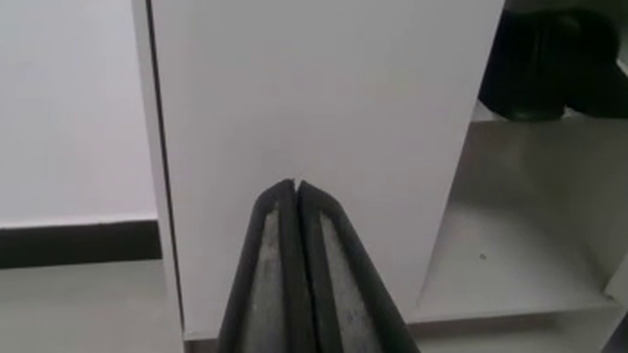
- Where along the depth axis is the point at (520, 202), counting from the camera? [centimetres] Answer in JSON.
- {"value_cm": 68.3}
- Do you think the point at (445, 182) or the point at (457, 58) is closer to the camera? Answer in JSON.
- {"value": "point at (457, 58)"}
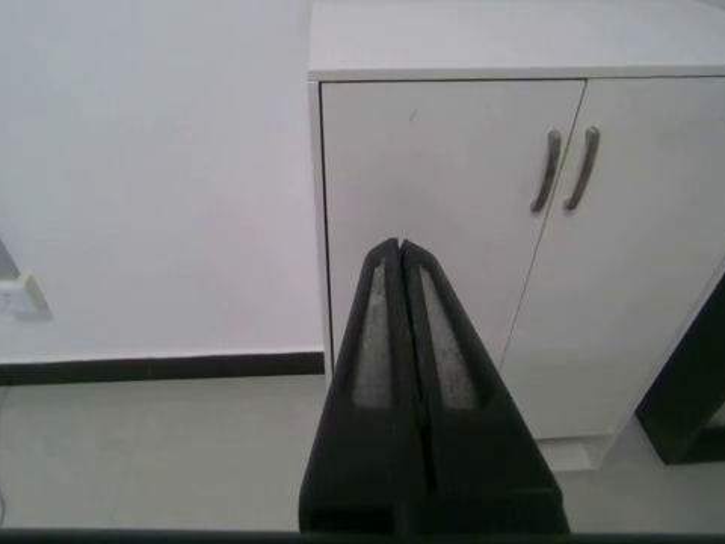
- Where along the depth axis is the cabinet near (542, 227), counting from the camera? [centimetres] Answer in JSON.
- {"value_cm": 47.0}
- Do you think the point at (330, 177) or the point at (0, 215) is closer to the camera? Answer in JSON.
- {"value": "point at (330, 177)"}
